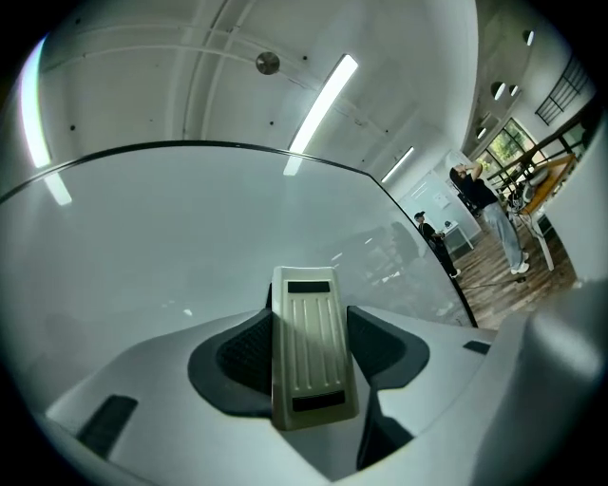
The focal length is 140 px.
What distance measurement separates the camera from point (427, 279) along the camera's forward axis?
0.298 meters

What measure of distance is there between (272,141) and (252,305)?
9.014 feet

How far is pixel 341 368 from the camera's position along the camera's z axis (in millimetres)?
73

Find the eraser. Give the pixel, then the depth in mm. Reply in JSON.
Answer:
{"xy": [308, 344], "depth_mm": 78}

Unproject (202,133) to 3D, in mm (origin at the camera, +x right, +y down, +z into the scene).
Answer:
(-1247, -1314, 1273)

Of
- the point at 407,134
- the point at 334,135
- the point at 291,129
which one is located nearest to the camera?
the point at 291,129

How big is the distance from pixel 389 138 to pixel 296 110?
9.783 feet

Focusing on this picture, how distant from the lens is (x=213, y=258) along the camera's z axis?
11.5 centimetres

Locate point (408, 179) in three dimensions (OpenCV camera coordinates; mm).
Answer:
(3431, -2046, 3973)

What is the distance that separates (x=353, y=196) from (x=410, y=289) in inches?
10.03

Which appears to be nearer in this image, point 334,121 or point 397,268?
point 397,268

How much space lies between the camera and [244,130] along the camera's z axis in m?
1.726

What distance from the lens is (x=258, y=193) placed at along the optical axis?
0.193m

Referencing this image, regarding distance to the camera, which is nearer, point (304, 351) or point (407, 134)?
point (304, 351)

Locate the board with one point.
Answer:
[170, 237]

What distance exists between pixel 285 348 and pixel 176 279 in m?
0.099

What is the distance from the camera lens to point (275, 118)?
1.793 meters

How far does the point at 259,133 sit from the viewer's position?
1904 millimetres

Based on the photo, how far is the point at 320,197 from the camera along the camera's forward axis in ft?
0.859
